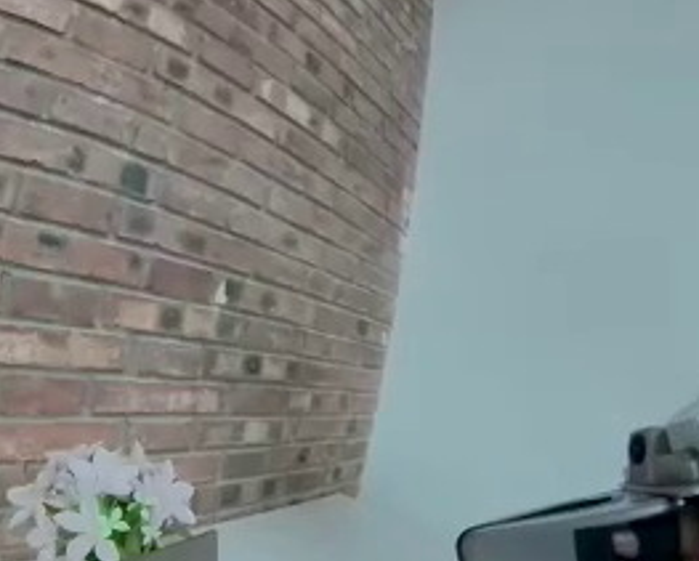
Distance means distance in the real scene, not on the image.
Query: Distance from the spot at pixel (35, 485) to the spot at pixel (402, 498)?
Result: 831 mm.
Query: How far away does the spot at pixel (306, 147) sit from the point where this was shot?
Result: 771 mm.
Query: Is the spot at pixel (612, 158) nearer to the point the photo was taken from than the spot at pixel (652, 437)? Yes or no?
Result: No.
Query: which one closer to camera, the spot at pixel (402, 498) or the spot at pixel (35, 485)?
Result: The spot at pixel (35, 485).
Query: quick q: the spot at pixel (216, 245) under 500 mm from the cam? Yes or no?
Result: No.
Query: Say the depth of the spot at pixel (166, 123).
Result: 539 mm.
